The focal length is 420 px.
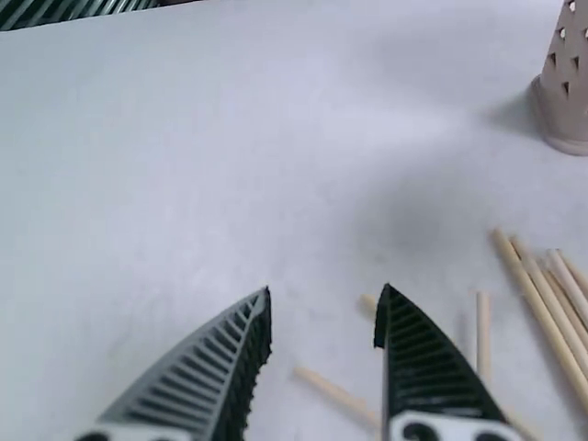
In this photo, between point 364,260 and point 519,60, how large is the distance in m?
0.165

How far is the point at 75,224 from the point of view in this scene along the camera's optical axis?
0.245m

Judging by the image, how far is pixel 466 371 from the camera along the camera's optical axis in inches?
3.74

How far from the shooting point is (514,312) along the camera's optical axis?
7.02 inches

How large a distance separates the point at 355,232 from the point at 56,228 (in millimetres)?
173

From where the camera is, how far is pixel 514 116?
22.6cm

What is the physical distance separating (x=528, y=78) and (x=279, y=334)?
0.204m

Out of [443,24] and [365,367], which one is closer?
[365,367]

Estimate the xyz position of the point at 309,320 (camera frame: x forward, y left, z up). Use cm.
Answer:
(19.1, -1.1, -4.8)

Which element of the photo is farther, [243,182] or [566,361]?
[243,182]

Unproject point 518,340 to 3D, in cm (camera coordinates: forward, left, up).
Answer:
(17.3, -9.6, -5.2)

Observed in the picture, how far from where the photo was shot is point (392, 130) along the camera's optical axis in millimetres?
238

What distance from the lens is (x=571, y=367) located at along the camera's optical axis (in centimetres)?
16.4

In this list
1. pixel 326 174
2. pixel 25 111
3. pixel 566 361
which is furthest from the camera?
pixel 25 111

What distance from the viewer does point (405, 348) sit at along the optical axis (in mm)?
106

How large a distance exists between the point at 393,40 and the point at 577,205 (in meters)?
0.159

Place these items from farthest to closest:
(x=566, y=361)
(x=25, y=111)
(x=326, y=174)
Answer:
(x=25, y=111) > (x=326, y=174) > (x=566, y=361)

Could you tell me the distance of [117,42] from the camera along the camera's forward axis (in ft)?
1.183

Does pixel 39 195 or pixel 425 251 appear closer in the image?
pixel 425 251

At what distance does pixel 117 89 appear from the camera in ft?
1.038

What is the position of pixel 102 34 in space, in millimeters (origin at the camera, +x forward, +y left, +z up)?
(373, 163, 161)

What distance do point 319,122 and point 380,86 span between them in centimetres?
4.7

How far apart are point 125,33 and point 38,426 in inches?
12.34
